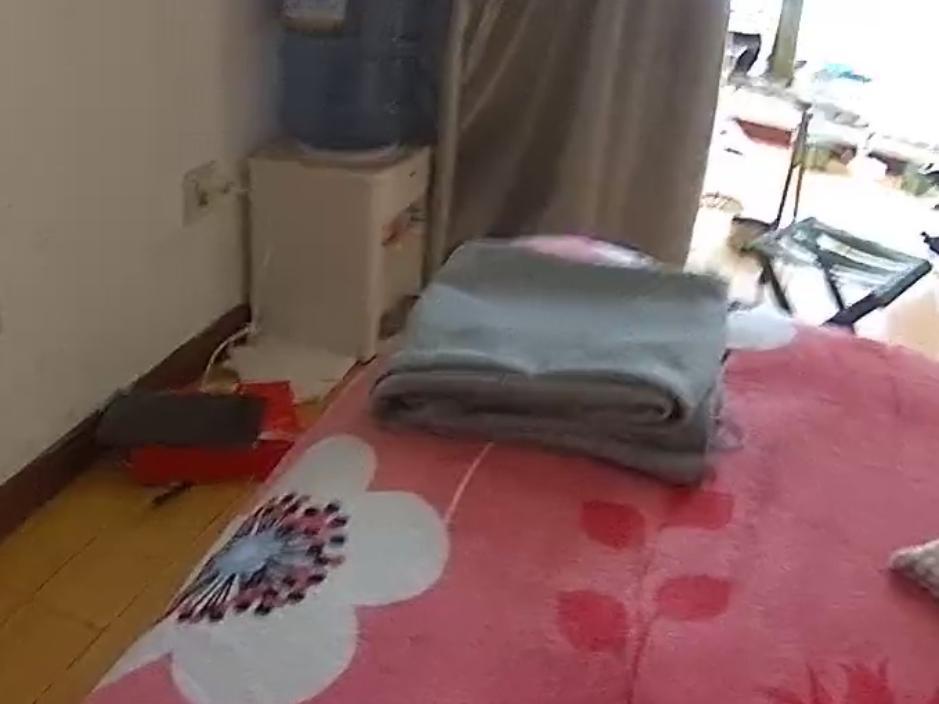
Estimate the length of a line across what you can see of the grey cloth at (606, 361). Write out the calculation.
Actual size ≈ 27.0 cm
Edge pixels: (409, 322), (717, 384)
Apparent size = √((717 − 409)² + (384 − 322)²) = 314 px
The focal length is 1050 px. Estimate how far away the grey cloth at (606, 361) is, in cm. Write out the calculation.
Depth = focal length × actual size ÷ apparent size = 1050 × 27.0 ÷ 314 = 90.3 cm
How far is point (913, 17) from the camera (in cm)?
248.1
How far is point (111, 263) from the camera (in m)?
1.411
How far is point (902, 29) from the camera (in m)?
2.509
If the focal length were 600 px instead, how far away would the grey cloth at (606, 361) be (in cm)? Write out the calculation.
Depth = focal length × actual size ÷ apparent size = 600 × 27.0 ÷ 314 = 51.6 cm
